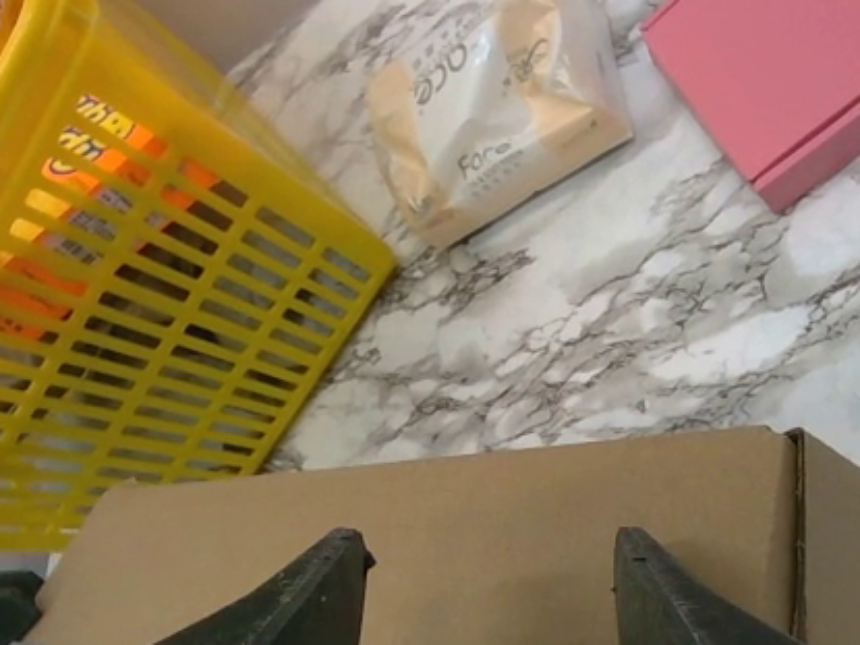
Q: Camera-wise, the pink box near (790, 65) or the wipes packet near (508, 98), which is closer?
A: pink box
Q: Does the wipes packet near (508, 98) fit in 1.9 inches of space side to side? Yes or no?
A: No
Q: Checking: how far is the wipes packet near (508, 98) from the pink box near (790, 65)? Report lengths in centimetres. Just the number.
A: 13.9
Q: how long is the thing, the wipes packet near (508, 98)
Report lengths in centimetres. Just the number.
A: 14.3
